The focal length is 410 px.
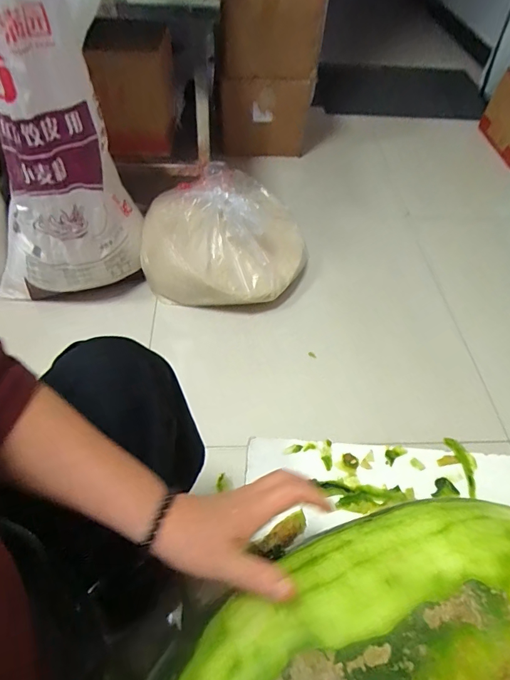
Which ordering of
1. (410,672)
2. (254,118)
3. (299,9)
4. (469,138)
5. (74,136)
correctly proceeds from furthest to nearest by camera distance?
(469,138) > (254,118) > (299,9) > (74,136) > (410,672)

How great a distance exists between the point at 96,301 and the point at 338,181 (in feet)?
3.038

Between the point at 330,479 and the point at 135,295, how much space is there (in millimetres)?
744

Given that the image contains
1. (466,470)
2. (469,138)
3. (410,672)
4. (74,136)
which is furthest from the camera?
(469,138)

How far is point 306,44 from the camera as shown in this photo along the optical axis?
1316 mm

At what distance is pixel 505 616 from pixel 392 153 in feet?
4.973

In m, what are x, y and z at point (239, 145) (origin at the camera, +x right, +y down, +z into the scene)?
(-0.054, -0.690, 1.456)

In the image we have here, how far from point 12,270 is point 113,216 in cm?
28.6

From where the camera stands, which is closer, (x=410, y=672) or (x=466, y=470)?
(x=410, y=672)

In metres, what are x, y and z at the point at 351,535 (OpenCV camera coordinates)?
(0.087, 0.178, 0.372)

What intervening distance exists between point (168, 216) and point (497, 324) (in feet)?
3.305

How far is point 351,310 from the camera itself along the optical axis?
1.112 metres

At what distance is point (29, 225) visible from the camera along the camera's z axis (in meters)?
0.909

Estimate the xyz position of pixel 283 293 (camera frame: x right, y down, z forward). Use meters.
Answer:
(0.075, -0.121, 1.080)

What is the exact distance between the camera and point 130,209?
1.034 meters

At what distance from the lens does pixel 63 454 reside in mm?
330

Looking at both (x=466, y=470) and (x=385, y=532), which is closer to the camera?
(x=385, y=532)

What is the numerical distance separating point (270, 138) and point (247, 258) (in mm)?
671

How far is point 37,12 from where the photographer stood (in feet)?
2.274

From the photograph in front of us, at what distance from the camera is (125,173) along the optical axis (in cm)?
118.8

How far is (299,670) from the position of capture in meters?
0.293

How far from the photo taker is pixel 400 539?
36.0 cm

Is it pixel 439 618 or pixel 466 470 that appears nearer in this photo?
pixel 439 618
